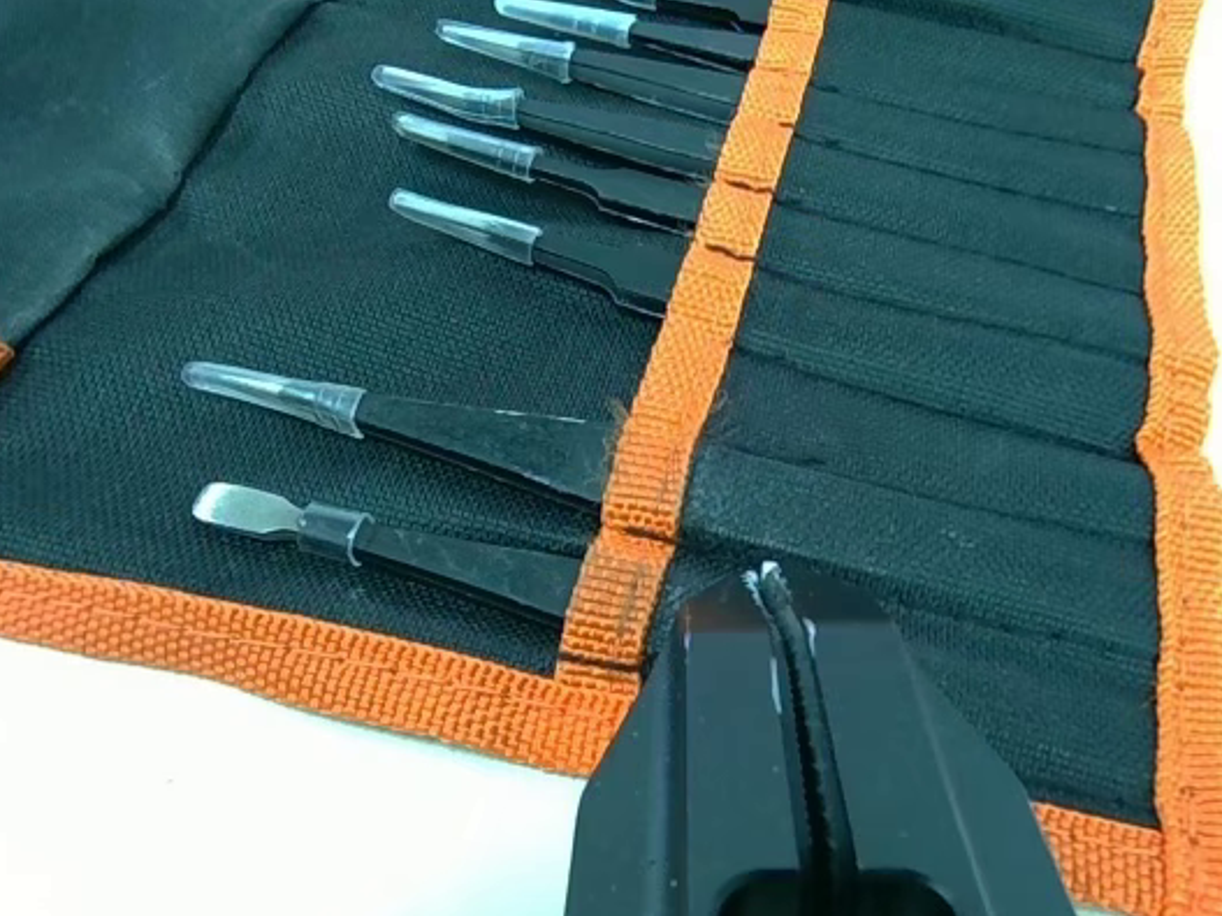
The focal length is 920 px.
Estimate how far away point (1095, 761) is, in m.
0.10
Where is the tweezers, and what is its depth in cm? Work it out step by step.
Position in the image: (682, 147)
Edges: (375, 71), (716, 156)
Span in pixels = sqrt((716 - 375)**2 + (156 - 71)**2) = 351 px
True span ~ 5.5 cm
Depth = focal length * true span / span in pixels = 920 * 5.5 / 351 = 14.4 cm
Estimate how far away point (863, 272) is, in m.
0.13
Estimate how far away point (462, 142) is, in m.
0.14
